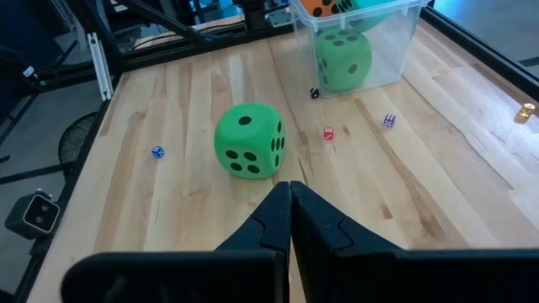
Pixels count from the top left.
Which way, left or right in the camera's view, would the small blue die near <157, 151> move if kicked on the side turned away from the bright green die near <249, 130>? right
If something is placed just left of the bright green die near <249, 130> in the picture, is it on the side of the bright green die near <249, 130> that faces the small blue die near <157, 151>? yes
